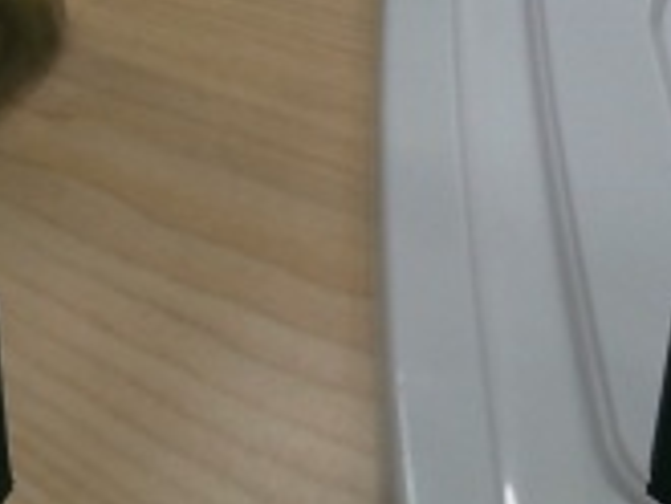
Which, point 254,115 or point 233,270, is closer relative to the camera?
point 233,270

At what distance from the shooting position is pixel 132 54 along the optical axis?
22.9 cm

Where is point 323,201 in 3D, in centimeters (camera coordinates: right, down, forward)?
(-0.3, -1.1, 19.7)

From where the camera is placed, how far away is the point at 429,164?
0.190 m

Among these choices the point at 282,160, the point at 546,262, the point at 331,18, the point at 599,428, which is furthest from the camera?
the point at 331,18

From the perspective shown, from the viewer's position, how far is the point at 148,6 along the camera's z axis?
0.786 feet

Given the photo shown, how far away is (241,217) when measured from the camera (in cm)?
19.6

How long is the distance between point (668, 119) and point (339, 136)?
71 millimetres

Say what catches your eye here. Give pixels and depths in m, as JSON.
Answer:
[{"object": "lid", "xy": [579, 209], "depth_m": 0.185}]

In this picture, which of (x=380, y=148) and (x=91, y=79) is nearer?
(x=380, y=148)

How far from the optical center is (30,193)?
0.203 meters

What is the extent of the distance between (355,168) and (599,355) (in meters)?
0.069

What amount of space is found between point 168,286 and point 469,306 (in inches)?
2.47

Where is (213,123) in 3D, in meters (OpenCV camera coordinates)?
(-0.030, -0.031, 0.213)

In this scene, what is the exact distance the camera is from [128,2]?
0.241 m

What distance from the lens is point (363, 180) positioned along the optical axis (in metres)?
0.201

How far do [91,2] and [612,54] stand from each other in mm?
136

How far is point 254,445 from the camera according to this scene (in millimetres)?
165
